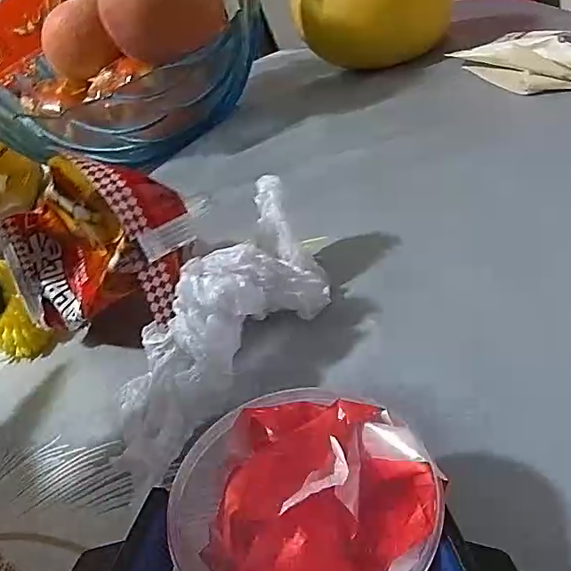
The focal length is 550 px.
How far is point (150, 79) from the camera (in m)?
0.325
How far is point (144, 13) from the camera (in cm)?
27.6
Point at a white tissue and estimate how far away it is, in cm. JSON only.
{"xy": [247, 281], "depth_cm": 17.8}
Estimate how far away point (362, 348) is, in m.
0.187
